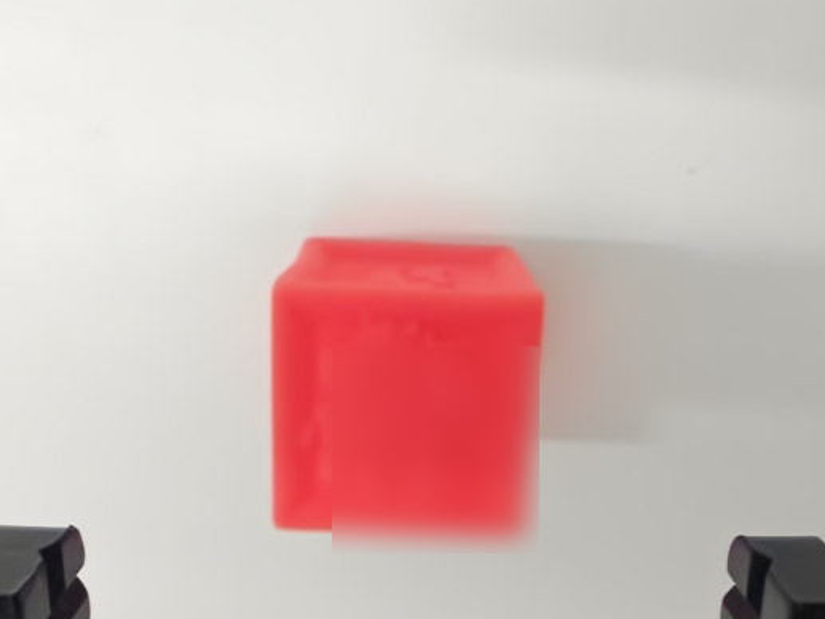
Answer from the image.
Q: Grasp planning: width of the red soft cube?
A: 5.3 cm.
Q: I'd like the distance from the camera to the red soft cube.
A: 16.1 cm.
